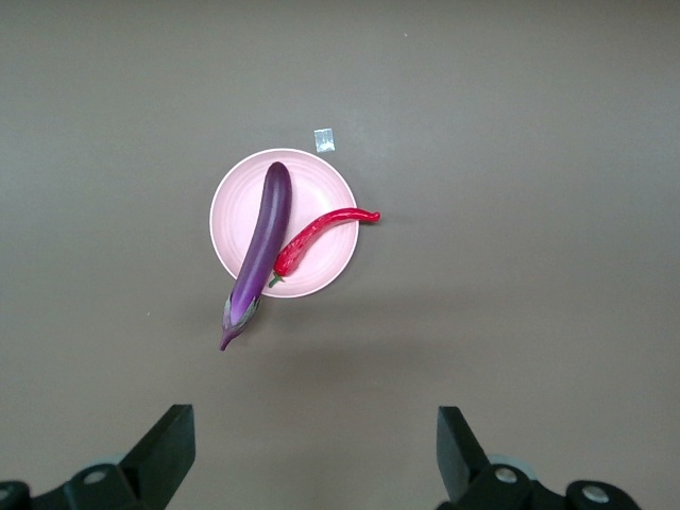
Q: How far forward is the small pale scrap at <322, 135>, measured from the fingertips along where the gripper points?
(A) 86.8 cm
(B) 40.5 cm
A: (B) 40.5 cm
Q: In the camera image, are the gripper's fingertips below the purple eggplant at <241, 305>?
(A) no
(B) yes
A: (B) yes
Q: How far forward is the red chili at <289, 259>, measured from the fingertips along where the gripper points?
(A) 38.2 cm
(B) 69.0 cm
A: (A) 38.2 cm
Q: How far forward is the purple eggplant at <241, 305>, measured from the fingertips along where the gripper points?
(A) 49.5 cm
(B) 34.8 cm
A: (B) 34.8 cm
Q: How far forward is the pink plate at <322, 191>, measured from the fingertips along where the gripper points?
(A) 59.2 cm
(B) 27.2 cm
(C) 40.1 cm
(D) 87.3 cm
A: (C) 40.1 cm
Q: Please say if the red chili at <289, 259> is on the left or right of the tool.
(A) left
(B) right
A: (A) left
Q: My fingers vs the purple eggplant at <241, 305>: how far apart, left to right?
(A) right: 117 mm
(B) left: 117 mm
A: (B) left: 117 mm
